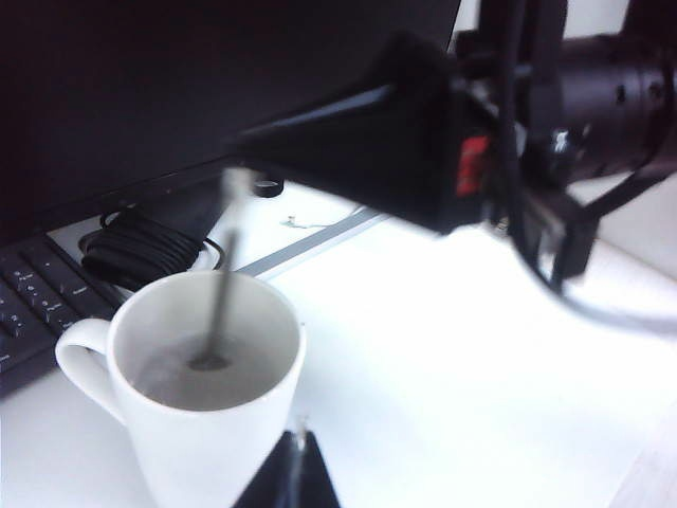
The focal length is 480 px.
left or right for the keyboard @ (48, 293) Left
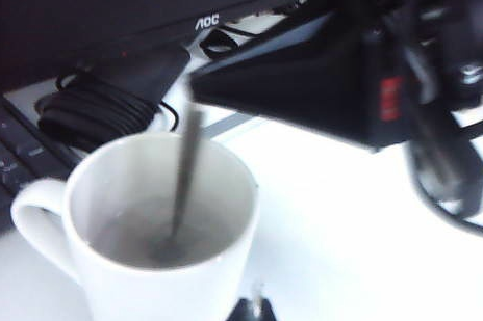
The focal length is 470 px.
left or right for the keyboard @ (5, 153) Left
